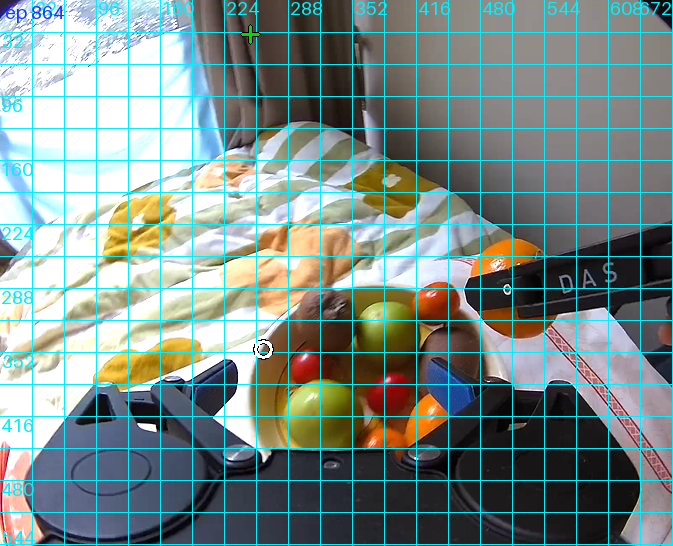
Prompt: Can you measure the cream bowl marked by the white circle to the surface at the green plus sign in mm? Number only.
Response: 1023

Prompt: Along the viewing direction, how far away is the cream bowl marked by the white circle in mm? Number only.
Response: 240

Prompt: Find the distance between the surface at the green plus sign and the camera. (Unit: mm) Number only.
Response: 729

